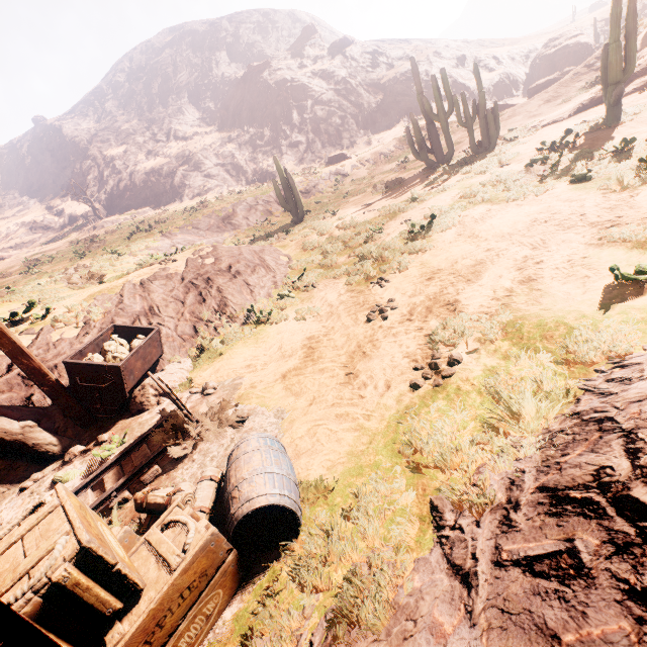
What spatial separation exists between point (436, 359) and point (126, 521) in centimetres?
427

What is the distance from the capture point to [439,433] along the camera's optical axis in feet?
10.5

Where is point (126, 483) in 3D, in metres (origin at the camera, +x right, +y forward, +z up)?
(-2.50, 4.11, -2.04)

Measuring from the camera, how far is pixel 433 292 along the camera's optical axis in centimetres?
625

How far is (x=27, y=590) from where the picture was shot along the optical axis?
1.85 m

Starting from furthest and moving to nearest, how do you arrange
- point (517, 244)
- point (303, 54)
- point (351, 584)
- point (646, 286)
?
point (303, 54)
point (517, 244)
point (646, 286)
point (351, 584)

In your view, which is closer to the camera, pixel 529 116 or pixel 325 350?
pixel 325 350

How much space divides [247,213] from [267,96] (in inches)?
1516

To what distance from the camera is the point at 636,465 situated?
1.40m

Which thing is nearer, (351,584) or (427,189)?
(351,584)

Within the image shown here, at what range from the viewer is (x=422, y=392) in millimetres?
4016

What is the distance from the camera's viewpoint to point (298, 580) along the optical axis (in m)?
2.43

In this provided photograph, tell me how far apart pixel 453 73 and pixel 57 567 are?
56448 mm

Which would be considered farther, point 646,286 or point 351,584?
point 646,286

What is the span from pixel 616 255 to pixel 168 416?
23.8 feet

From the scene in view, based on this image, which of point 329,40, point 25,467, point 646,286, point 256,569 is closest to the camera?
point 256,569

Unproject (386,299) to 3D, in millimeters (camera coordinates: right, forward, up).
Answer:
(1341, 6867, 504)

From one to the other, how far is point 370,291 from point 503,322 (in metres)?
3.41

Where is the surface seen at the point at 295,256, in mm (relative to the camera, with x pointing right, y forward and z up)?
(-1176, 13680, 2843)

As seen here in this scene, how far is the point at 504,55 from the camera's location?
44.5m

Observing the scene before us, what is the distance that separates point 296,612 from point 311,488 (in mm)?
1031

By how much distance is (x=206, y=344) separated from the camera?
7.89 m

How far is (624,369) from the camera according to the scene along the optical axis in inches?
117
